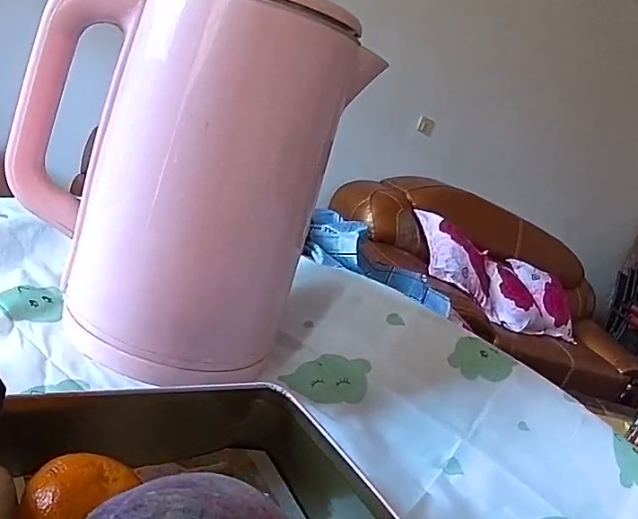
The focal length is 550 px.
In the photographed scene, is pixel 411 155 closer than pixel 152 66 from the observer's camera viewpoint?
No

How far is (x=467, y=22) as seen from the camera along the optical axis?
279.1 centimetres

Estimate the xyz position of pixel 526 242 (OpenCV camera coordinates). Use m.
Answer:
(1.218, -0.160, 3.101)

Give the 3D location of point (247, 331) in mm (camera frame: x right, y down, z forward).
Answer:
(-41, 41, 310)

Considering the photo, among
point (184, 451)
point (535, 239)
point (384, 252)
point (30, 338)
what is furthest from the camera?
point (535, 239)

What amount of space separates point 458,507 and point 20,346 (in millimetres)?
268

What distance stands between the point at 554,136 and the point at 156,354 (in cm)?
355.0

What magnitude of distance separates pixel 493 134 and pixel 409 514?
3137mm

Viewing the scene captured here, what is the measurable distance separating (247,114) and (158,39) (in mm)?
63

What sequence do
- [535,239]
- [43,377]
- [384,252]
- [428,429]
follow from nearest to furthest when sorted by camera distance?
[43,377] < [428,429] < [384,252] < [535,239]

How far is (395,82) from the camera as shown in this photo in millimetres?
2736

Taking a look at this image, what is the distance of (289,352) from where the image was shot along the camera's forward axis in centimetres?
37.5

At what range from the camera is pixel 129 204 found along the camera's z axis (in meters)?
0.280

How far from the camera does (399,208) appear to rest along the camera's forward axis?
8.432 ft

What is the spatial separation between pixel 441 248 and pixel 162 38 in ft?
7.403

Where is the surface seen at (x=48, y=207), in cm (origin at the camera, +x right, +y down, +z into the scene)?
(-16.1, -3.9, 31.0)

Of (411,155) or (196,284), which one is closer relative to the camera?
(196,284)

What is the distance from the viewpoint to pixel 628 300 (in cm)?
365.5

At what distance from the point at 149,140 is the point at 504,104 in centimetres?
317.4

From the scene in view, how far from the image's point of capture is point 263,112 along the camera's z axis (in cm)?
26.8

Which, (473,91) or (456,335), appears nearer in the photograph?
(456,335)

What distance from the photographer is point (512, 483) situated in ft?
1.015

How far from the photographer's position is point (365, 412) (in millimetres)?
342
